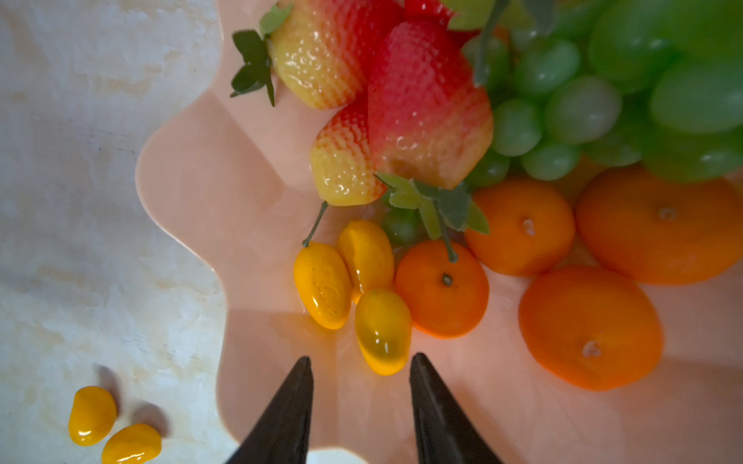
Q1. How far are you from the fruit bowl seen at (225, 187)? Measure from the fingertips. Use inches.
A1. 4

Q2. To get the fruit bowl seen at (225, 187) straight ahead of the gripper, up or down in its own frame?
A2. up

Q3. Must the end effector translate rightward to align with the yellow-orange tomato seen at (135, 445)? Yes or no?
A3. No

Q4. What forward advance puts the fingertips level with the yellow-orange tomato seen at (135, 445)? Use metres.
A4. 0.03

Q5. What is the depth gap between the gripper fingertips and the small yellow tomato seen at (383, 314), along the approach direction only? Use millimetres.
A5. 17

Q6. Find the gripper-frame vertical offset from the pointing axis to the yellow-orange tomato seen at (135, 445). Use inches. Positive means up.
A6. -5

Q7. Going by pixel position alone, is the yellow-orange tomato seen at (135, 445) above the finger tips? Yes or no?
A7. No

